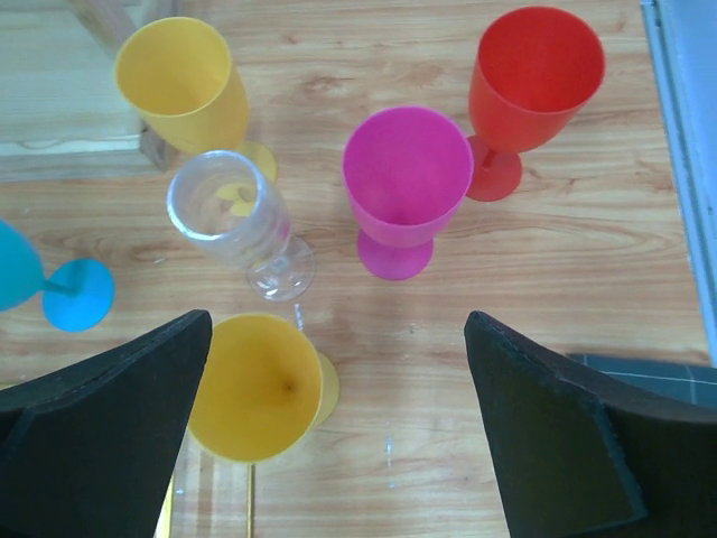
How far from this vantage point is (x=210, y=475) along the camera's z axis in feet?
1.265

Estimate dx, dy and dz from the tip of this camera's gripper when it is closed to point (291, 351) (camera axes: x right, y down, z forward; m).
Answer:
(-0.036, 0.037, 0.140)

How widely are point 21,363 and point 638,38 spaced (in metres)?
0.728

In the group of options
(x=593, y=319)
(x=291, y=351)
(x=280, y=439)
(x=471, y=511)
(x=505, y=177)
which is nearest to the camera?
(x=280, y=439)

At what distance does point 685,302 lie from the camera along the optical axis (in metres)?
0.402

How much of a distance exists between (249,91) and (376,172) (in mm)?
240

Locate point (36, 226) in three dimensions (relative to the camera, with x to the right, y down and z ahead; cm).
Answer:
(-33.8, -4.1, 45.6)

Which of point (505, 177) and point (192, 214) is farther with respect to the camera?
point (505, 177)

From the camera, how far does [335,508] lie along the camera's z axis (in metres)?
0.374

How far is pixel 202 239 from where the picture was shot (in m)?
0.250

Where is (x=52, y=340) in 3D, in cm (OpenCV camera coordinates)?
(-29.8, 7.3, 42.5)

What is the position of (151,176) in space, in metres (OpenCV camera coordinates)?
(-0.218, -0.096, 0.464)

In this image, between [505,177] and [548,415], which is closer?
[548,415]

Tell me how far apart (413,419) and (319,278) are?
0.157m

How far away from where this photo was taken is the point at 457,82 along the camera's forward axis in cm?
47.4

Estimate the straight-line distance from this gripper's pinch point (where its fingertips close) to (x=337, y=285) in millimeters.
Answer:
275

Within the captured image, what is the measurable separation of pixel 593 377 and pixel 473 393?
0.320 metres

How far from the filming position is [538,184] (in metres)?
0.439

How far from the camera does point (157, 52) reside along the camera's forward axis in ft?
1.063

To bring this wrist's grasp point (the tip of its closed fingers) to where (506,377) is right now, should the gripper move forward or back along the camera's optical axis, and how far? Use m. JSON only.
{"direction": "back", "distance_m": 0.036}

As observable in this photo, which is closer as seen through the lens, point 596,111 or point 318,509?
point 318,509

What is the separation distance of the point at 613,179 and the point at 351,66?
30.2cm

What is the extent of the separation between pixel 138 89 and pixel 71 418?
308mm

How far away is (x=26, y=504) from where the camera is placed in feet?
0.226

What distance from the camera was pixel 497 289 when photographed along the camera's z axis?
0.414 metres

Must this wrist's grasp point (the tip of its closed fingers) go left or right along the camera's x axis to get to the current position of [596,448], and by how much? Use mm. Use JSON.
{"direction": "right", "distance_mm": 47}

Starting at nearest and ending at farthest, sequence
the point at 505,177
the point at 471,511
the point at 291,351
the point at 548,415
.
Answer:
1. the point at 548,415
2. the point at 291,351
3. the point at 471,511
4. the point at 505,177
